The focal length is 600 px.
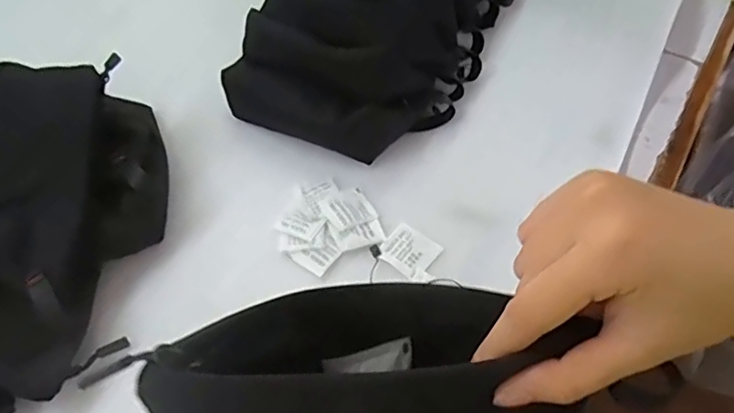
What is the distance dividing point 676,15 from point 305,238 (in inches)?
17.79

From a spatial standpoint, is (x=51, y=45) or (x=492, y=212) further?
(x=51, y=45)

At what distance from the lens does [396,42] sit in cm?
54.9

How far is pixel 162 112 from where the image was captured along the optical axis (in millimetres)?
606

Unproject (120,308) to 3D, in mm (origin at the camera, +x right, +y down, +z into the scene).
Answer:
(-199, 82, 489)

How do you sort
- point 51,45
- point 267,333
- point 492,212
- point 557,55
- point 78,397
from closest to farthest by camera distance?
point 267,333 → point 78,397 → point 492,212 → point 557,55 → point 51,45

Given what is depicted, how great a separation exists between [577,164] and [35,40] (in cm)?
57.5

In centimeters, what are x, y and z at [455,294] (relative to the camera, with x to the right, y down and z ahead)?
(3.9, 3.9, 26.8)

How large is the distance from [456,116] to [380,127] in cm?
8.1

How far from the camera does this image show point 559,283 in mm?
220

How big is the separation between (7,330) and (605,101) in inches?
20.98

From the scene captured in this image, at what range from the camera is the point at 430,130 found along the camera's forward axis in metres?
0.570

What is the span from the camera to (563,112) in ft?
1.866

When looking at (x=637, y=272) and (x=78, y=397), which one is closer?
(x=637, y=272)

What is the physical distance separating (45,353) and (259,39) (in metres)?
0.324

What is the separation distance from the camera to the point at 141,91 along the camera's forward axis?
2.021 feet

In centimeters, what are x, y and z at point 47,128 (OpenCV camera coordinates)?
(-27.5, -6.7, 51.9)

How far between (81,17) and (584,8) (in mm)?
538

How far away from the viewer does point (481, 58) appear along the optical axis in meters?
0.604

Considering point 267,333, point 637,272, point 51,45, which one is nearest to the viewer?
point 637,272

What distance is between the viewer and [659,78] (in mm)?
585

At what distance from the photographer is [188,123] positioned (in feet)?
1.945

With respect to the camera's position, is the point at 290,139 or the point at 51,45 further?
the point at 51,45
